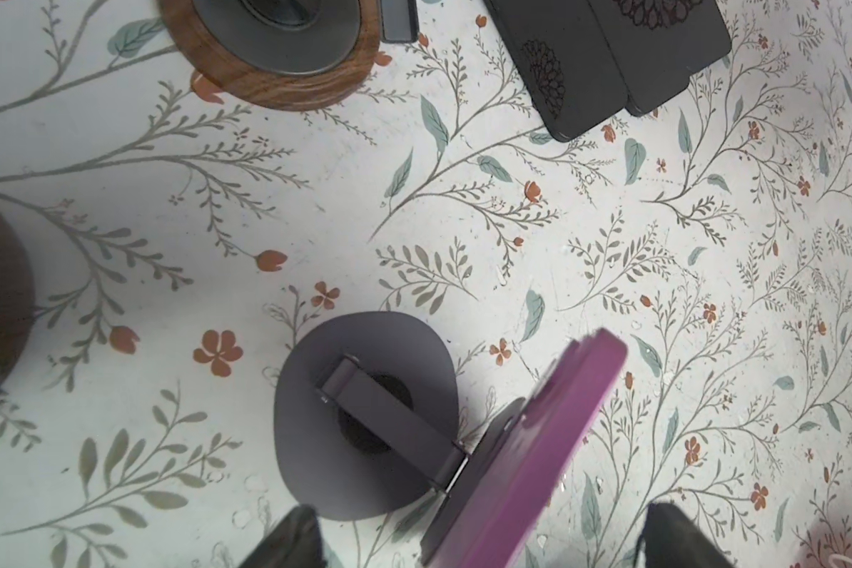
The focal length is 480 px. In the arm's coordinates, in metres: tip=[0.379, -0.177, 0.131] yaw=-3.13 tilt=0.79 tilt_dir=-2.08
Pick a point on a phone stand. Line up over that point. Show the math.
Phone stand: pixel (321, 465)
Spot straight below the gripper: (485, 536)
Offset right in the picture ≈ -0.011 m
Offset up in the picture ≈ -0.007 m (measured parallel to the ground, though from here the point appears above the landing spot)
Picture right, in the arm's axes = (cos(yaw), sin(yaw)) = (cos(-3.13), sin(-3.13)) = (-1.000, -0.012)
Picture up, in the arm's axes = (-sin(yaw), cos(yaw)) = (0.012, -1.000)
Move = offset right × picture right + offset up × picture up = -0.011 × (-1.000, -0.012) + (-0.007) × (0.012, -1.000) = (0.011, 0.007) m
Target = tip + move = (0.379, -0.177) + (0.011, 0.007) = (0.390, -0.170) m
Distance to move = √(0.011² + 0.007²) = 0.013 m
Lined up before the move (within 0.02 m)? 0.013 < 0.02, so yes
